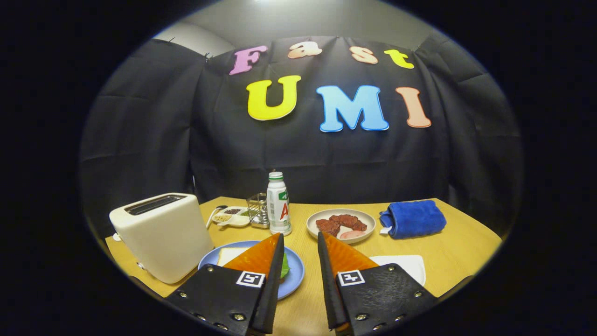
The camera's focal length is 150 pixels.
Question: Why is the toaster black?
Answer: The toaster's body is actually white, not black.

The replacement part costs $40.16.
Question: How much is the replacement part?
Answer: $40.16

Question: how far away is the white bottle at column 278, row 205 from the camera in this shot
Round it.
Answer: around 0.38 m

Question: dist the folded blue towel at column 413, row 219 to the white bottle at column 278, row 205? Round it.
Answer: around 0.37 m

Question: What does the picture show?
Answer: A two-fingered gripper with orange tips faces a wooden table set with kitchen items and food, with a dark curtain decorated with letters behind it.

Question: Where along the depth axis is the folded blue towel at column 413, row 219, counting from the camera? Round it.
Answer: around 0.30 m

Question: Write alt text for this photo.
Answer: Fisheye view of a gripper over a table with a toaster, bottle, plates of food and a blue towel, before a black curtain with colorful letters.

